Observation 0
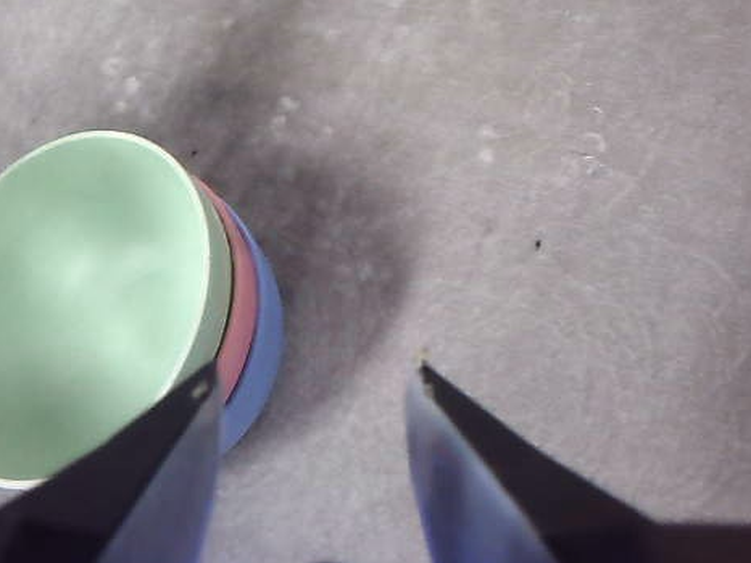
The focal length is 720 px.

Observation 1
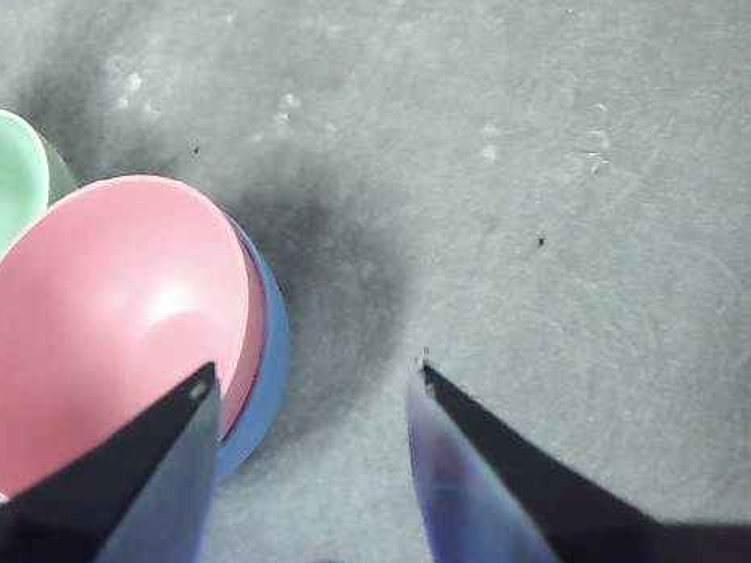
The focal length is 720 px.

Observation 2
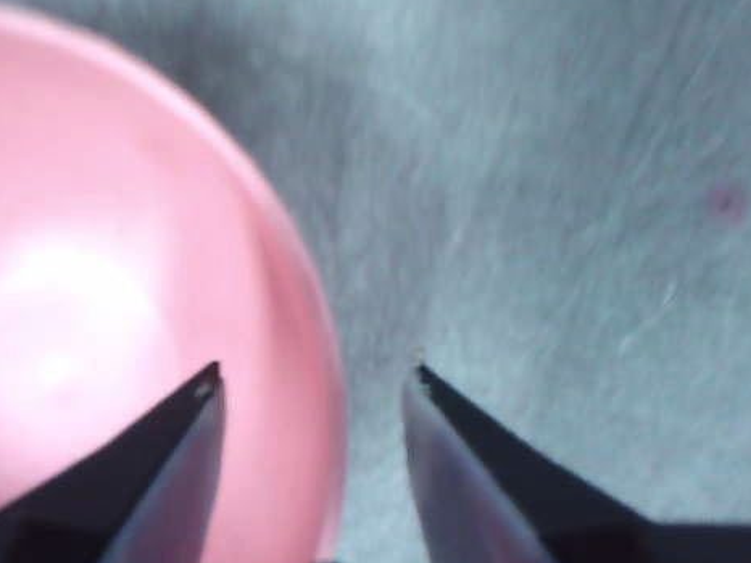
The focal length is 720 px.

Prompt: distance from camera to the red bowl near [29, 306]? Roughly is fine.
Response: Approximately 20 centimetres

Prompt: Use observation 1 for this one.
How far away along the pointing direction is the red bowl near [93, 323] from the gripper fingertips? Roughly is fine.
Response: Approximately 23 centimetres

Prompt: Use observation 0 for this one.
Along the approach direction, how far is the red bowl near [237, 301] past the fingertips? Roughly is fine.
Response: Approximately 14 centimetres

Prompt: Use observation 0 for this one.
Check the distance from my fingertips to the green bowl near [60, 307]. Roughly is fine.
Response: Approximately 27 centimetres

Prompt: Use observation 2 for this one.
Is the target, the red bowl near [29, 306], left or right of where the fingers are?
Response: Left

